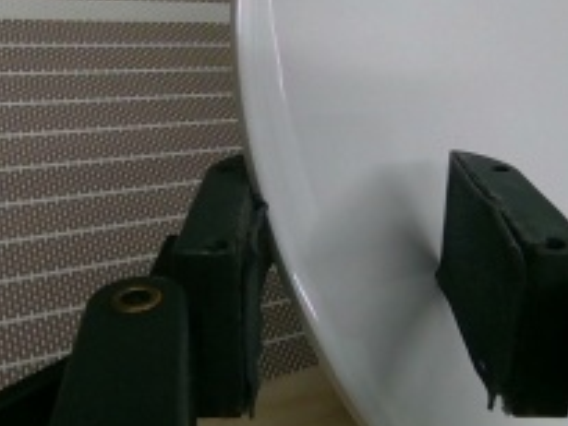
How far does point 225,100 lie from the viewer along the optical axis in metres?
0.25

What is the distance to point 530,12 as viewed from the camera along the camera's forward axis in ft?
0.45

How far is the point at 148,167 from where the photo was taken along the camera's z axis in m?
0.22

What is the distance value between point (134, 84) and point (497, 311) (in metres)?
0.19

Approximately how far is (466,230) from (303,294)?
0.03 m

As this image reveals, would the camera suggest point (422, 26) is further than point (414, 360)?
Yes

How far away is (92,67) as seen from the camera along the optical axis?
0.758ft

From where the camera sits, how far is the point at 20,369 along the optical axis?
18.3 cm

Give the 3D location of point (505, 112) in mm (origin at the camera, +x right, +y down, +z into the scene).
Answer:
(49, -22, 129)

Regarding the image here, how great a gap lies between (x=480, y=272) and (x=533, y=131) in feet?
0.20

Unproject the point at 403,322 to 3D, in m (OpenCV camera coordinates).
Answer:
(0.019, 0.017, 0.095)

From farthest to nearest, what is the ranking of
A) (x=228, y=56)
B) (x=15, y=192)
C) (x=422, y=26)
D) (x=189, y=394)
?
(x=228, y=56) > (x=15, y=192) > (x=422, y=26) > (x=189, y=394)

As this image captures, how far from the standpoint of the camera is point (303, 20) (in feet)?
0.33

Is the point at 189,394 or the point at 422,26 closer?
the point at 189,394

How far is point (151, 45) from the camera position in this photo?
0.807 ft

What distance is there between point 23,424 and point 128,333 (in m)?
0.01

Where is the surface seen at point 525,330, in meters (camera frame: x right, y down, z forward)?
(0.030, 0.014, 0.074)

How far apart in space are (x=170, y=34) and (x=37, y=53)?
0.05m

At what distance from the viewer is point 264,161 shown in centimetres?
9.3

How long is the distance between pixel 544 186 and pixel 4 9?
0.665ft

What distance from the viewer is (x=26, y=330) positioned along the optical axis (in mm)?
187

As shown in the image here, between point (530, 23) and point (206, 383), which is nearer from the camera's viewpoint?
point (206, 383)

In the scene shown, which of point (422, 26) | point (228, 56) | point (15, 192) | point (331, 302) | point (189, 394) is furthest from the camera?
point (228, 56)
